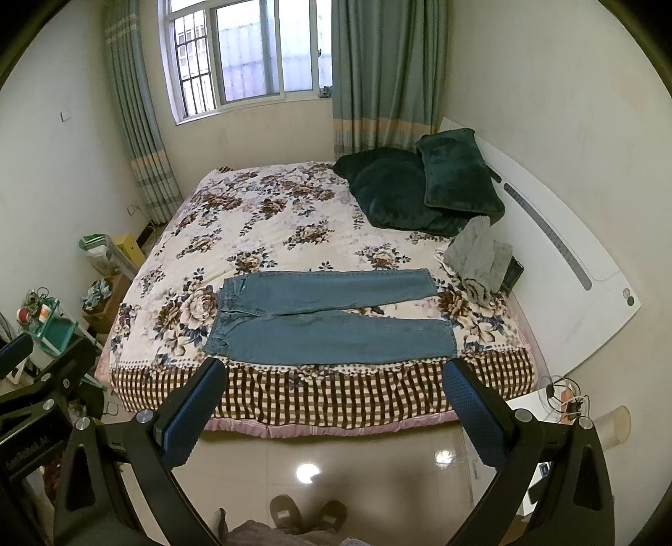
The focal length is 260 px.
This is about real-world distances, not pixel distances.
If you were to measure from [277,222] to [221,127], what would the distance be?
53.91 inches

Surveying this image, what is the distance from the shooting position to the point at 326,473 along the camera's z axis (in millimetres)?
1025

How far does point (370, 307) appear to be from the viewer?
1.05 meters

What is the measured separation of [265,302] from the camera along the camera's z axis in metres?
1.05

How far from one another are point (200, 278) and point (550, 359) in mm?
1711

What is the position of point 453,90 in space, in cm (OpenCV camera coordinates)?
(95.4, -158.2, 150.9)

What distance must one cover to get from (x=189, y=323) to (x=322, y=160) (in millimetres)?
1861

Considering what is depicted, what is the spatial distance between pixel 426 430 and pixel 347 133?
223.6cm

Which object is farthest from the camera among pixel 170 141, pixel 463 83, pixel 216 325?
pixel 170 141

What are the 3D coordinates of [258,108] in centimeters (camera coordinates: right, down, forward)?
(-67.6, -153.1, 179.1)

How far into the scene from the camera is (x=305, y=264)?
1.21 m

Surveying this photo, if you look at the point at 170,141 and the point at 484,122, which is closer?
the point at 484,122

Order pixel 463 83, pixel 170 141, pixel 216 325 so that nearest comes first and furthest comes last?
pixel 216 325
pixel 463 83
pixel 170 141

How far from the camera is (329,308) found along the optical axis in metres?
1.04

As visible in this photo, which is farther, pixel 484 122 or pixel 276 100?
pixel 276 100

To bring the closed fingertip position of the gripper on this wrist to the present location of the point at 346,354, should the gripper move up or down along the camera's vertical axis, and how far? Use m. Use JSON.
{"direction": "down", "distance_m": 0.211}

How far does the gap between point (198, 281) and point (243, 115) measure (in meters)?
1.64

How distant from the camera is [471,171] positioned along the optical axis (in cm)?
119.0

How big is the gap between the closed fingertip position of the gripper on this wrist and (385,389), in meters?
0.77

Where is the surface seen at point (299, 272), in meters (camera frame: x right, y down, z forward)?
(-0.169, -0.057, 1.171)

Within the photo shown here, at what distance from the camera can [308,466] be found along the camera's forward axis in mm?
1051

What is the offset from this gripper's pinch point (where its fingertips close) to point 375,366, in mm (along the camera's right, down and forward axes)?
(135, 248, 741)

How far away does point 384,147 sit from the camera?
5.935 feet

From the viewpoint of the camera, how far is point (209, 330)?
3.149 ft

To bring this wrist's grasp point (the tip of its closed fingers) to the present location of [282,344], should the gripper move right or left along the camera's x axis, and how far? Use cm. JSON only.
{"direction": "left", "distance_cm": 19.9}

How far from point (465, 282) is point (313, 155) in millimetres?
1790

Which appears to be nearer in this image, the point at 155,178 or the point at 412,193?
the point at 412,193
